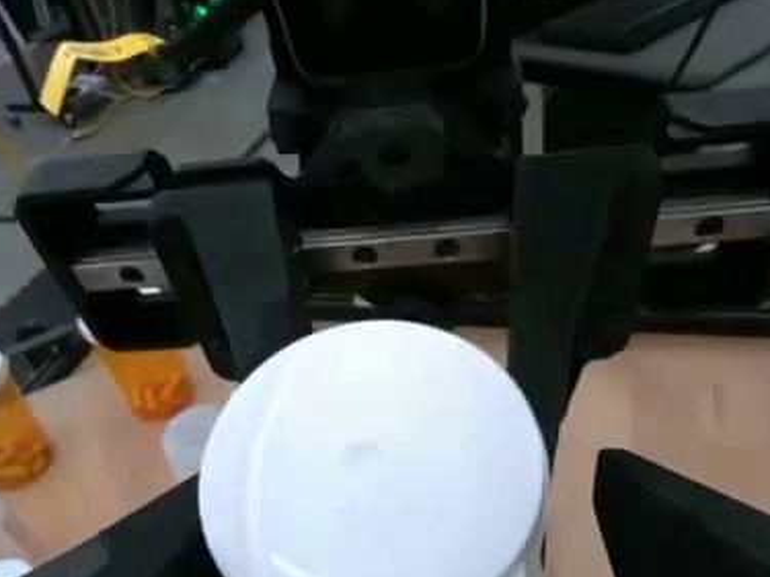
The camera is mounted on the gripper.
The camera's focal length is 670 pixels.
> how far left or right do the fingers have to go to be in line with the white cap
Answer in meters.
left: 0.009 m
